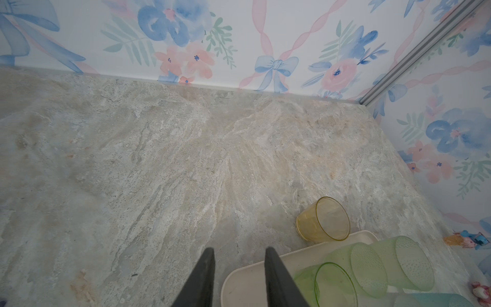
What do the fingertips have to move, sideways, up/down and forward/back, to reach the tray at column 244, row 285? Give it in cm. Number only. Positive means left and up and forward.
-0.7, -21.6, 10.5
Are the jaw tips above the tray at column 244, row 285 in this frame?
yes
